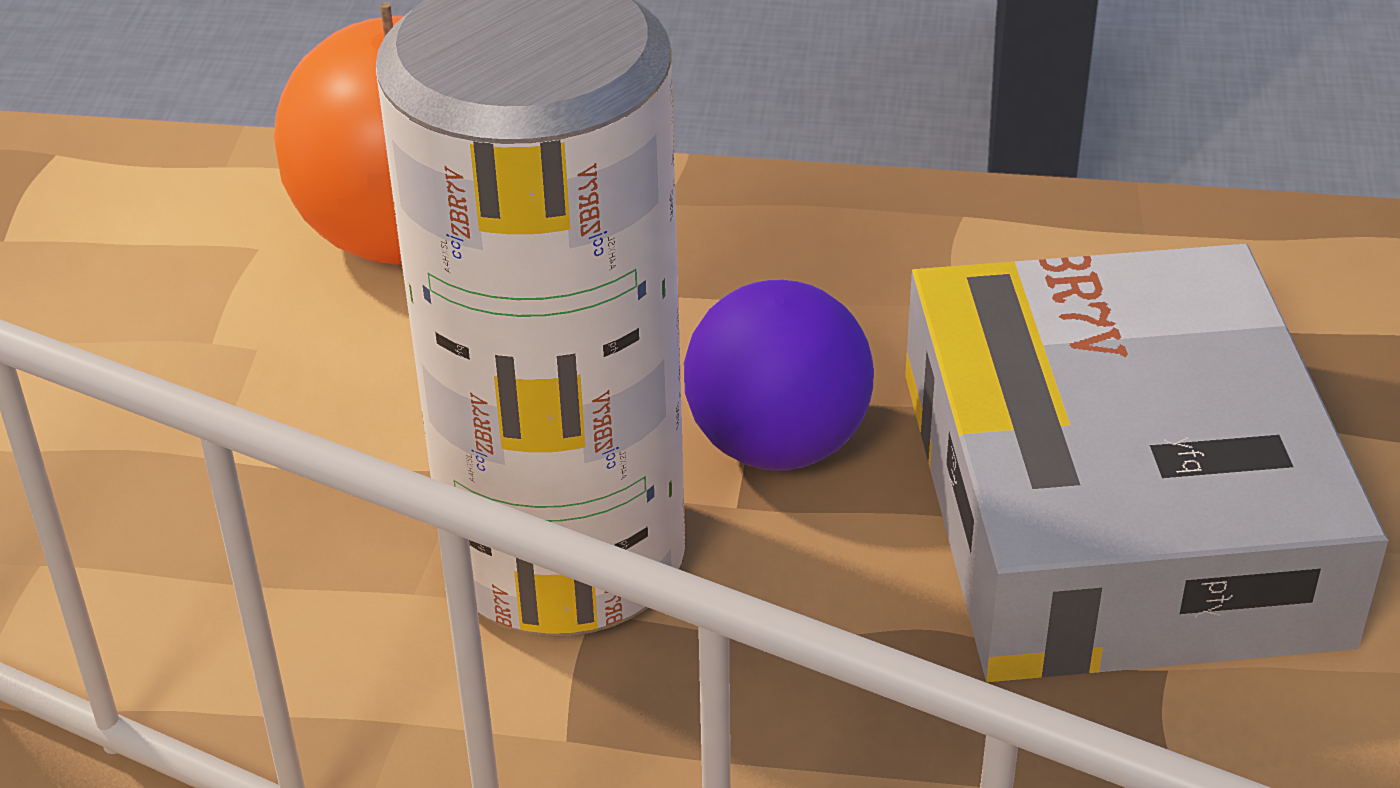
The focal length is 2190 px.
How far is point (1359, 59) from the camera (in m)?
2.114
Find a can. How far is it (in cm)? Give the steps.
Position in the image: (543, 278)
Opposite edges: (406, 289), (677, 281)
Span in the image = sqrt((677 - 406)^2 + (289 - 281)^2) = 271 px
Actual span ≈ 5.1 cm
Distance from the camera = focal length * actual span / span in the image = 2190 * 5.1 / 271 = 41.2 cm
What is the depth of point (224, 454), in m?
0.358
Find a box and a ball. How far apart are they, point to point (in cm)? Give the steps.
Box: at (1135, 464), depth ≈ 45.0 cm
Ball: at (778, 375), depth ≈ 47.0 cm
Gap in the image plane ≈ 7.5 cm
Depth gap = 47.0 - 45.0 = 2.0 cm
Distance = sqrt(gap in the image plane^2 + depth gap^2) = sqrt(7.5^2 + 2.0^2) = 7.8 cm
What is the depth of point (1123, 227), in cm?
56.6
